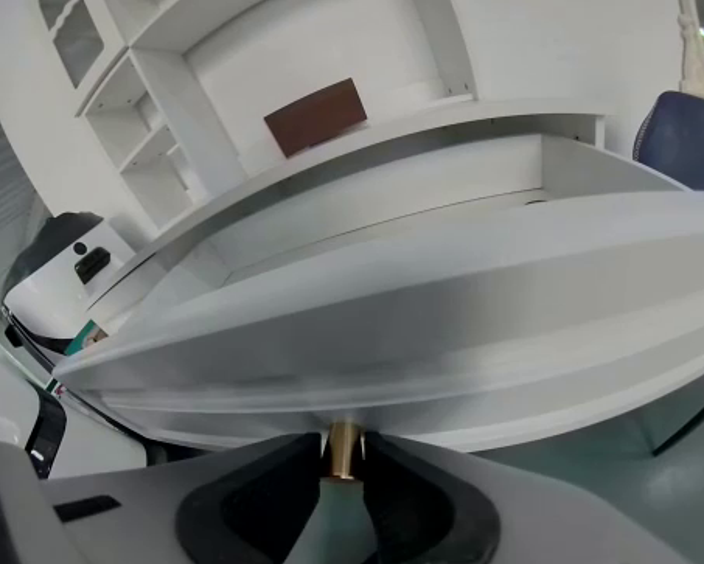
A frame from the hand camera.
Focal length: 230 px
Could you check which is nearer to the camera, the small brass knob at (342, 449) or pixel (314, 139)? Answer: The small brass knob at (342, 449).
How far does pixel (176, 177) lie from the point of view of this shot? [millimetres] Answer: 738 mm from the camera.
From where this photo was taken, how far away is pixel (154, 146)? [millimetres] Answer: About 553 mm.
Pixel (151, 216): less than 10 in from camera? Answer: no
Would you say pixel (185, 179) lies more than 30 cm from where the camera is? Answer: yes
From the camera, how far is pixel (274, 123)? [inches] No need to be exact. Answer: Pixel (274, 123) sits about 17 in away.
